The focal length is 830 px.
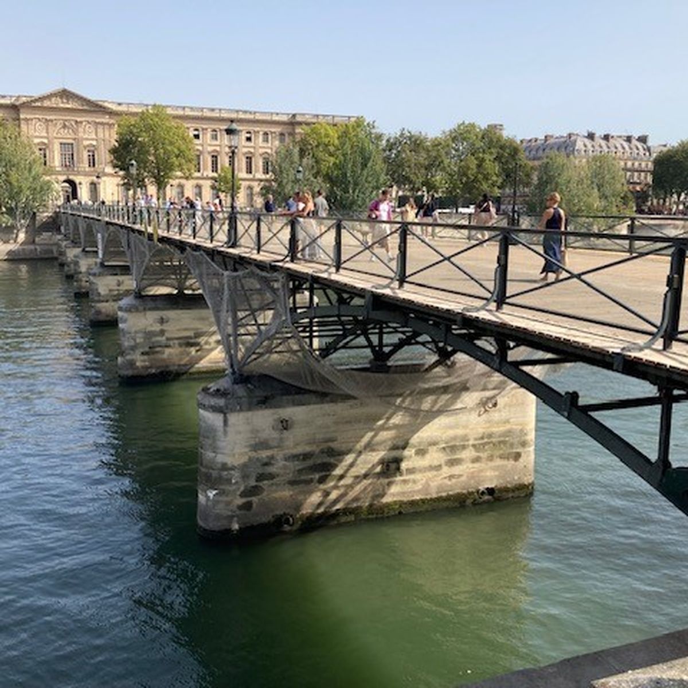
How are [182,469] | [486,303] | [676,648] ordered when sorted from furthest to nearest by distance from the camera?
[182,469], [486,303], [676,648]

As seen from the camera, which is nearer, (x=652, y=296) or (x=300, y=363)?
(x=652, y=296)

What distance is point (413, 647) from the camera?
1183 cm

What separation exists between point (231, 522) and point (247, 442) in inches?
56.8

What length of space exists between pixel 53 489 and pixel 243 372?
5261 millimetres

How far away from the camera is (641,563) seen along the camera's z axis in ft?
45.3

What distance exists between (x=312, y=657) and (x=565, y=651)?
3.53 meters

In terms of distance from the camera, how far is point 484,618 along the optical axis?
41.5ft

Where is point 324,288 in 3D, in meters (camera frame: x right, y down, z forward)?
(-0.30, -0.89, 13.13)

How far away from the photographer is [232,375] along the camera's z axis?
52.0 feet

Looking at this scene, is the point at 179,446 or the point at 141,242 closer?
the point at 179,446

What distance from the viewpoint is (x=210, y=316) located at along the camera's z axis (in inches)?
1134

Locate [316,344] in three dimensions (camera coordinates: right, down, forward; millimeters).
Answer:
(-952, 10, 28344)

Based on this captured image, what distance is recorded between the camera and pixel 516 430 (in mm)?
16641

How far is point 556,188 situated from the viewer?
68625mm

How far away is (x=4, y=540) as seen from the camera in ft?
48.9

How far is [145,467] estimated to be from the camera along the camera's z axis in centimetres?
1898

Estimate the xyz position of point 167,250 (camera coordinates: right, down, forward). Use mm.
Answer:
(-5932, -3135, 27859)

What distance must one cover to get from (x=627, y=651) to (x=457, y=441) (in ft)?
32.7

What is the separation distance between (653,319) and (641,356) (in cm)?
190

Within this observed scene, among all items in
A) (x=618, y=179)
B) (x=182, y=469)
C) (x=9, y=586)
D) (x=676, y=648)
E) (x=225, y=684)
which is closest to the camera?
(x=676, y=648)

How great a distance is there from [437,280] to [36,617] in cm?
779

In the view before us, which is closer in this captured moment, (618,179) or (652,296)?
(652,296)
